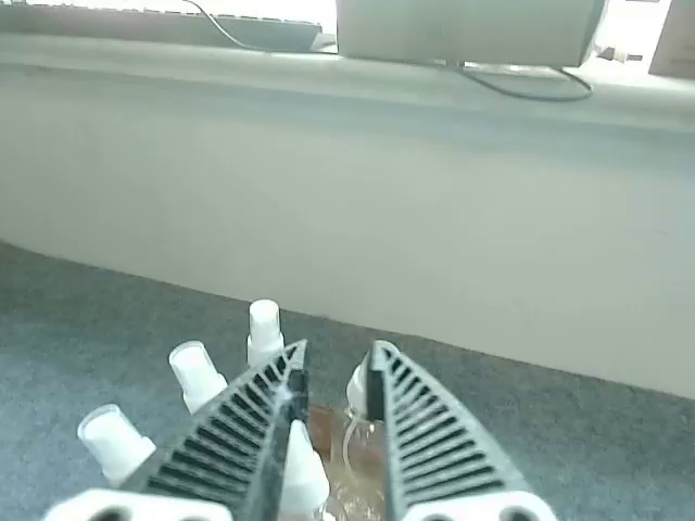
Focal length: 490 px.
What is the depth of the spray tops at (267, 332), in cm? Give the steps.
Actual span ~ 1.9 cm
Edges: (250, 332), (281, 332)
Span in the image = 281 - 250 = 31 px
Depth = focal length * actual span / span in the image = 490 * 1.9 / 31 = 30.0 cm
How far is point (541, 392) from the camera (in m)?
0.44
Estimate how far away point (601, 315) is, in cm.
43.4
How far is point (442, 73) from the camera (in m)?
0.35
